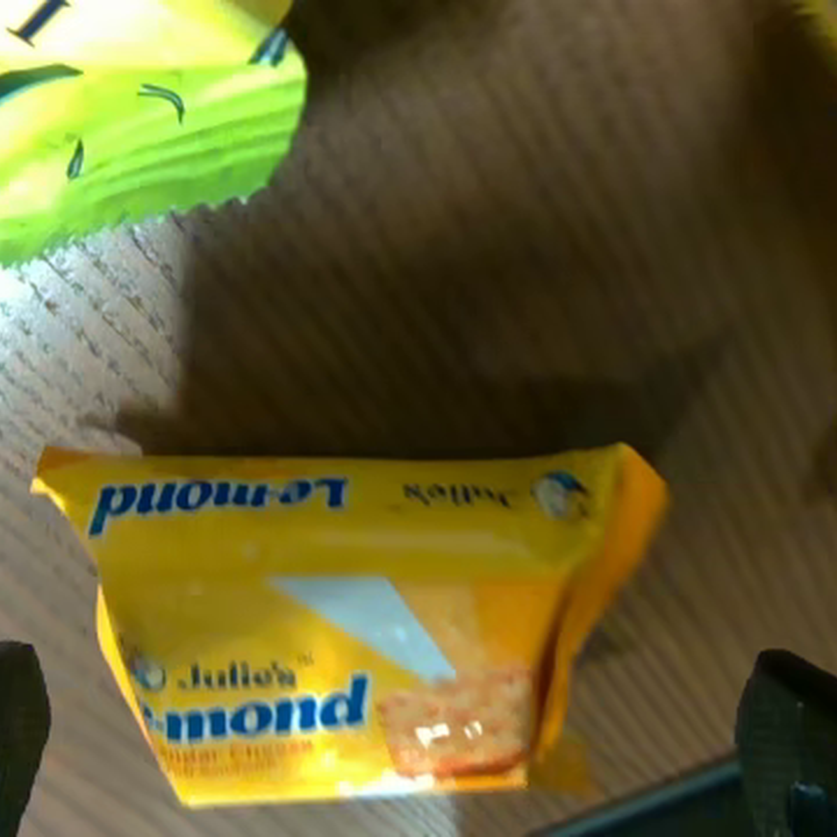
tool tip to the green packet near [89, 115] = 3 inches
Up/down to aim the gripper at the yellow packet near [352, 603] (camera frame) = up
